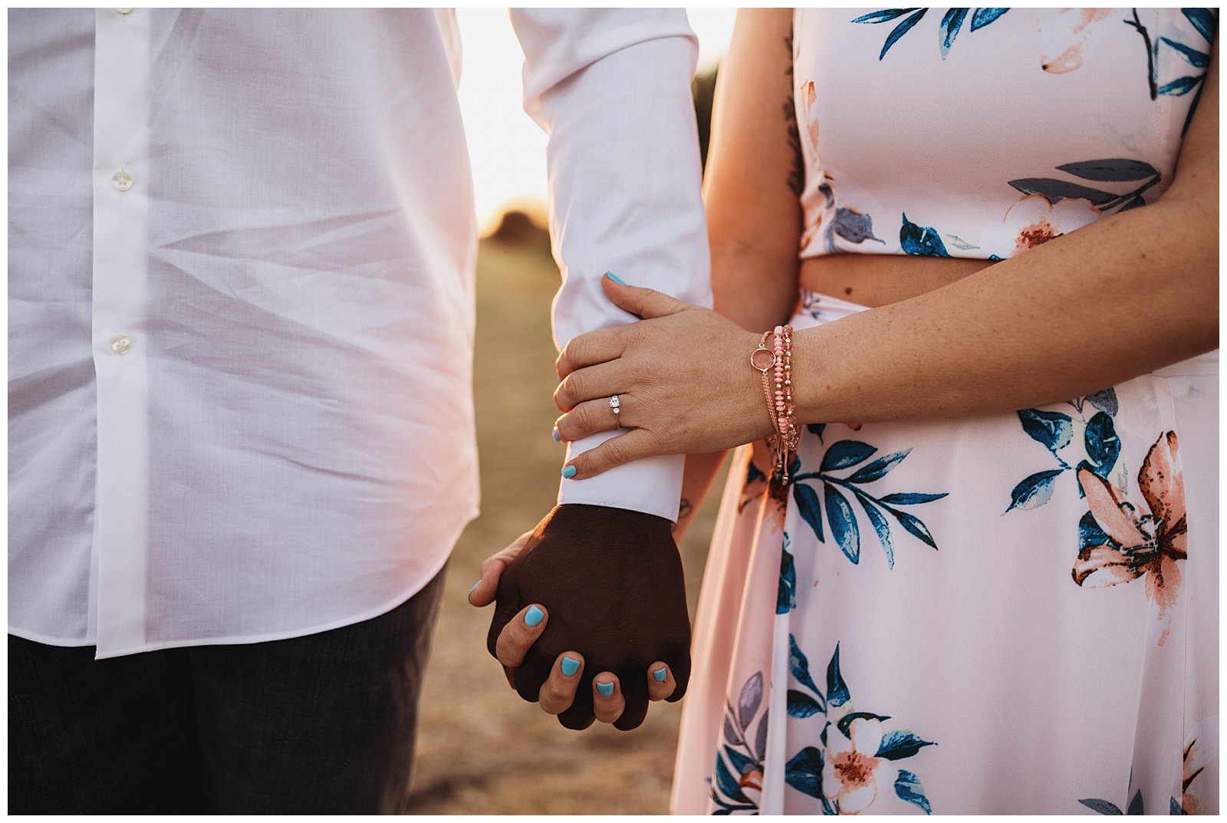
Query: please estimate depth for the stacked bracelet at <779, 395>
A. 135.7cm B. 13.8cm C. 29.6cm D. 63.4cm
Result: D
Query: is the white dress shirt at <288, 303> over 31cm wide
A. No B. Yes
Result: B
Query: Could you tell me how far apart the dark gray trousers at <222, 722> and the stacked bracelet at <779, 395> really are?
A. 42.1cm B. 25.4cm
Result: A
